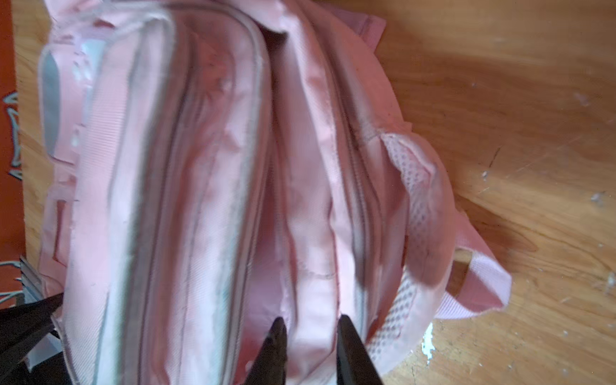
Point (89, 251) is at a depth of 5.9 in.
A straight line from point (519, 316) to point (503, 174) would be 3.3 in long.
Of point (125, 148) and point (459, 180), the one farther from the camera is point (459, 180).
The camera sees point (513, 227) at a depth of 5.6 in.
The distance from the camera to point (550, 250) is 5.3 in.
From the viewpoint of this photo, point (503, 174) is 5.6 in away.
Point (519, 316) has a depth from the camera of 5.8 in.
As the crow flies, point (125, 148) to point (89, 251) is 3.6 in.
